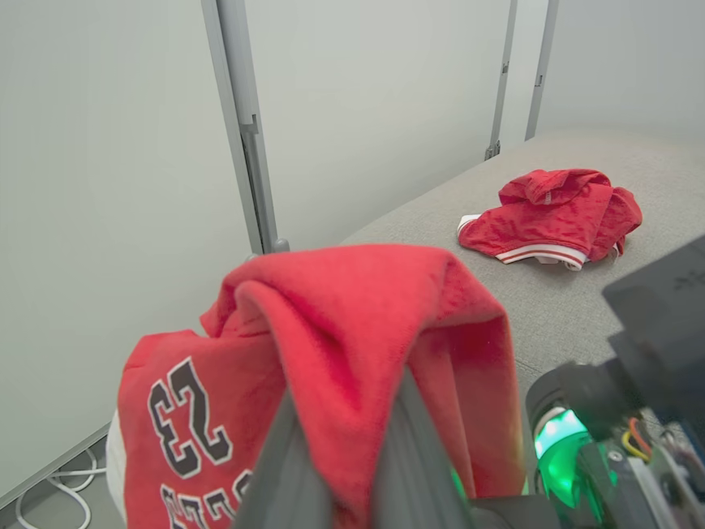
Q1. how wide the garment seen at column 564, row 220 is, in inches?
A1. 4 in.

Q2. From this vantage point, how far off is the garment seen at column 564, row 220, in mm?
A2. 457 mm.

